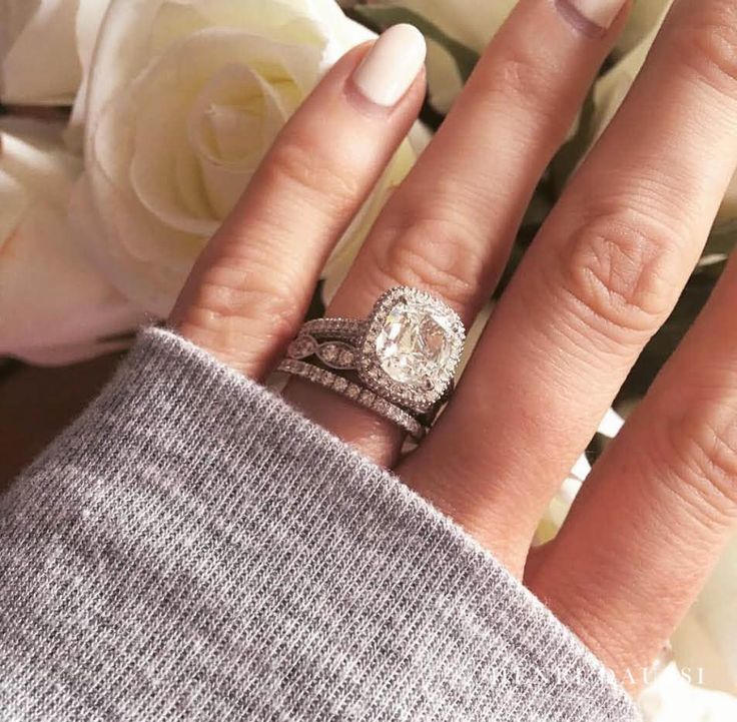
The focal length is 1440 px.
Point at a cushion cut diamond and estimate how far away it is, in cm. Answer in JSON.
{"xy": [416, 341], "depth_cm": 16.6}
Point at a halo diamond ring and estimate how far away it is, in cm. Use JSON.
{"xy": [390, 352], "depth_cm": 16.6}
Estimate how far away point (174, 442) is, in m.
0.16
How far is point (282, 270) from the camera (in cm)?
17.7
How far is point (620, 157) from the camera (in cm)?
17.8
